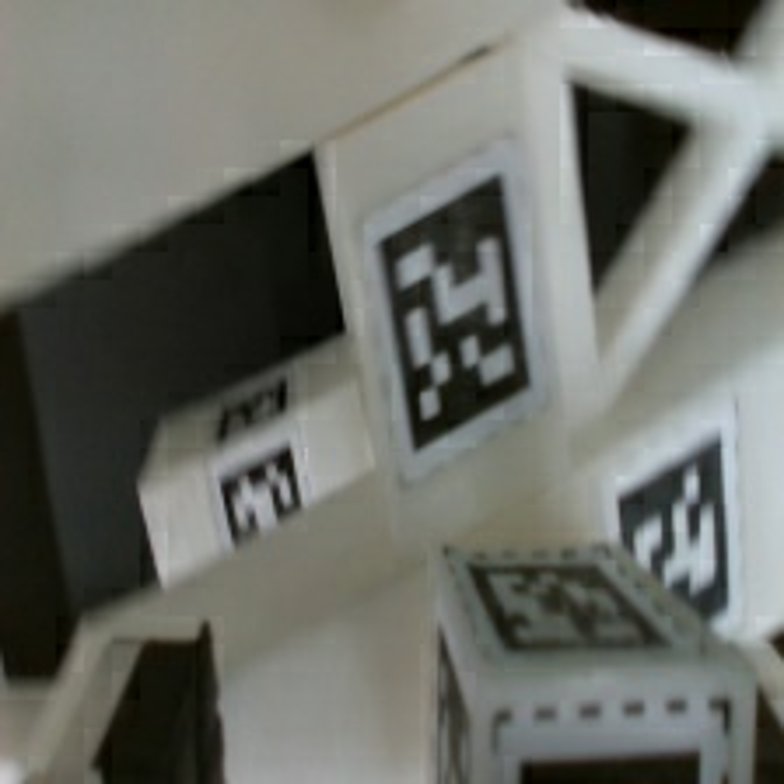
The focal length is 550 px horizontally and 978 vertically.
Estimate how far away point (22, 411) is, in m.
0.21
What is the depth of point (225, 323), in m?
0.19
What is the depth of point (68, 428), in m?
0.21
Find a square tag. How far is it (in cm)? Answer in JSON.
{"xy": [449, 260], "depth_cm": 9.4}
